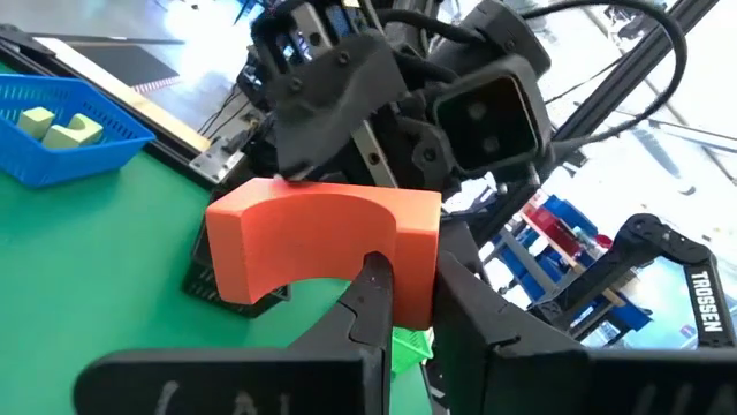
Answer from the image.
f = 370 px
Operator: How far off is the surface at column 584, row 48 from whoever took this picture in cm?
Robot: Depth: 338.4 centimeters.
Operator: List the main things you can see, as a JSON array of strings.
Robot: ["orange block", "gripper fingers", "blue basket", "pale yellow blocks", "green work surface", "black robot arm", "black cable", "green basket", "cart with coloured bins"]
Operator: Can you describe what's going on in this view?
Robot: I'm holding an orange, arch-shaped block between my dark gripper fingers above a green work surface. A blue basket with pale yellow blocks sits off to the left, and other black robot equipment is close by. Behind it is a bright room with a cart of coloured bins.
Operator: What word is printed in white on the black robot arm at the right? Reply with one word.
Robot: TROSSEN
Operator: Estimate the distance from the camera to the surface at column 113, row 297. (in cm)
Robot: 32.8 centimeters from the camera.
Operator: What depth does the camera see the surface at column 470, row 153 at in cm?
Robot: Its depth is about 18.6 centimeters.
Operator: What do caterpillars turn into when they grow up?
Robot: Butterflies or moths
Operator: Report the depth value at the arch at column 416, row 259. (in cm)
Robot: About 9.5 centimeters.
